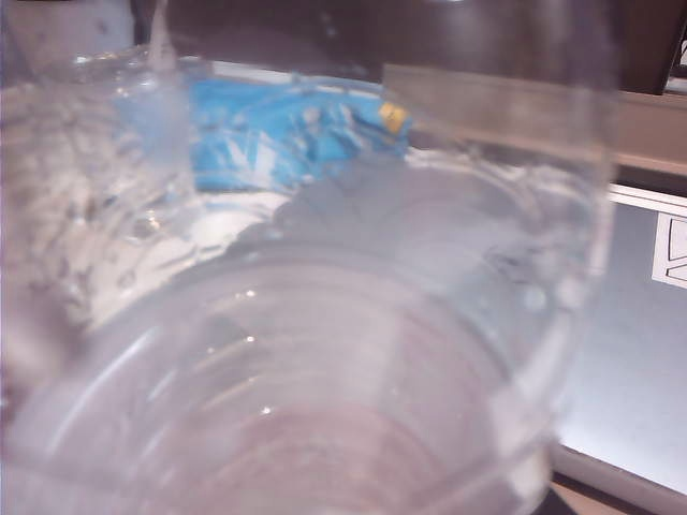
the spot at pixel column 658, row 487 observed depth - 165 millimetres.
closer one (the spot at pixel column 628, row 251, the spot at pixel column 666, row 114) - The spot at pixel column 628, row 251.
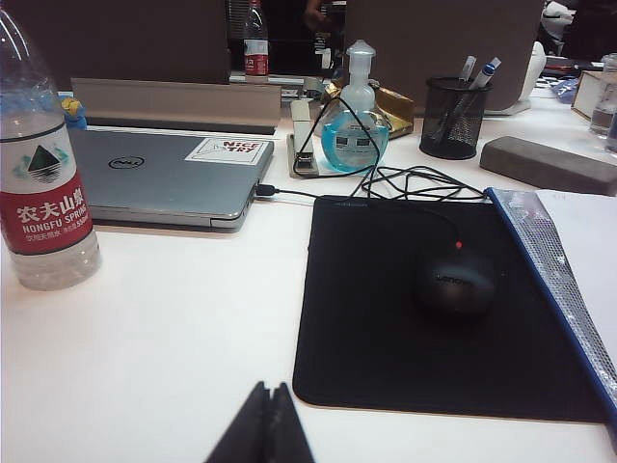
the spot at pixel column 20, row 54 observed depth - 285 millimetres.
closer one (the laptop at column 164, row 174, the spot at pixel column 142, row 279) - The spot at pixel column 142, row 279.
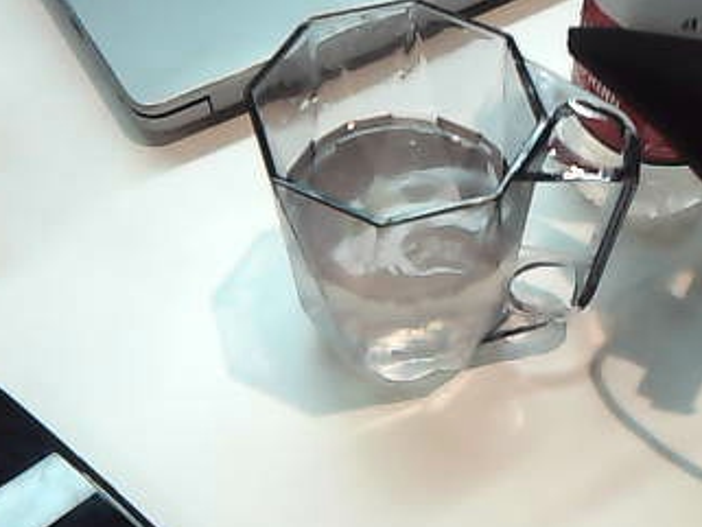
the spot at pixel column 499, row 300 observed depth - 310 millimetres.
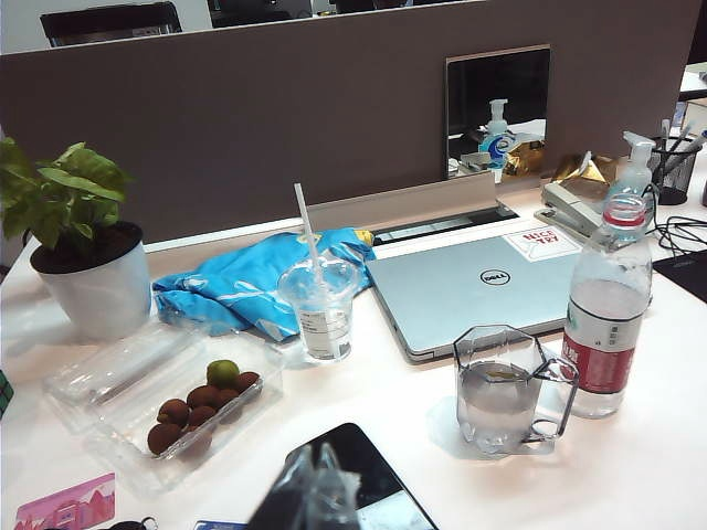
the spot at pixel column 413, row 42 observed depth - 829 millimetres.
